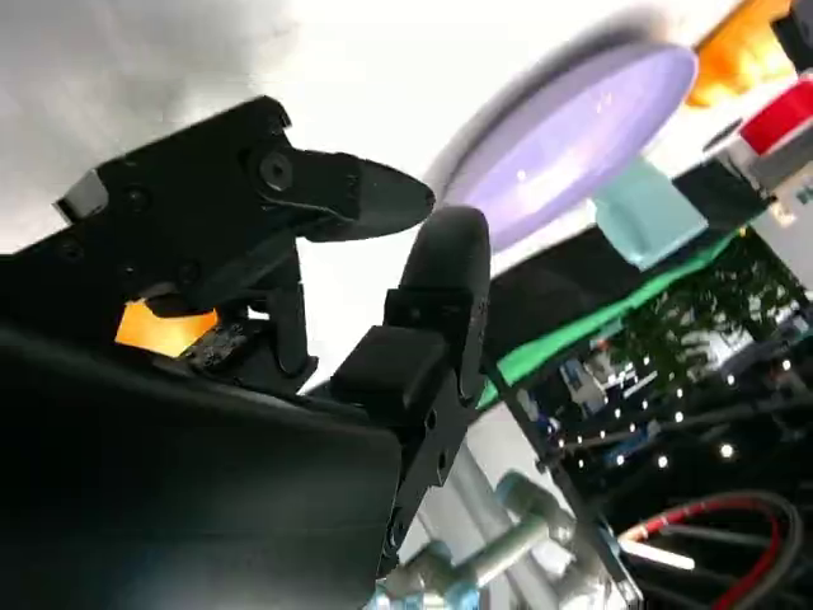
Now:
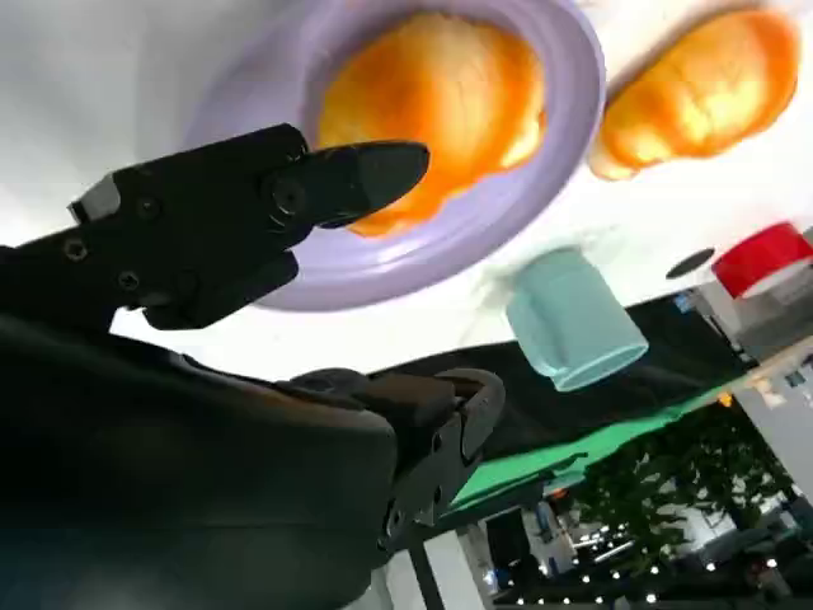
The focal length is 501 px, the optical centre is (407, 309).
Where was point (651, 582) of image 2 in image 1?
[678, 403]
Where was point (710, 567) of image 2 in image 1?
[730, 380]
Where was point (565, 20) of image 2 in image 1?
[682, 53]
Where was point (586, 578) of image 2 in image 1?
[617, 412]
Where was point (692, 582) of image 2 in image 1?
[716, 396]
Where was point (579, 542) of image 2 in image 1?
[607, 382]
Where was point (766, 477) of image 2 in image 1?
[780, 290]
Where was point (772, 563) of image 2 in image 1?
[787, 365]
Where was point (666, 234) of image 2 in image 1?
[707, 122]
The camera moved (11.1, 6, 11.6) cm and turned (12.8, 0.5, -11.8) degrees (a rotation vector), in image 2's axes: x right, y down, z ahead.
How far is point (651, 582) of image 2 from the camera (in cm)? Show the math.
Match in image 1: (678, 403)
Lens distortion: small
With the camera's turn undone = (678, 403) rotated by (-12.8, -0.5, 11.8) degrees = (656, 584)
Shift in x = 656 - 651 = 5 px, too small to triangulate
Depth by eye ≈ 439.6 cm
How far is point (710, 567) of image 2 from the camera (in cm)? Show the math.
Match in image 1: (730, 380)
Lens distortion: small
With the camera's turn undone = (730, 380) rotated by (-12.8, -0.5, 11.8) degrees = (713, 569)
Shift in x = 713 - 710 = 3 px, too small to triangulate
Depth by eye ≈ 424.7 cm
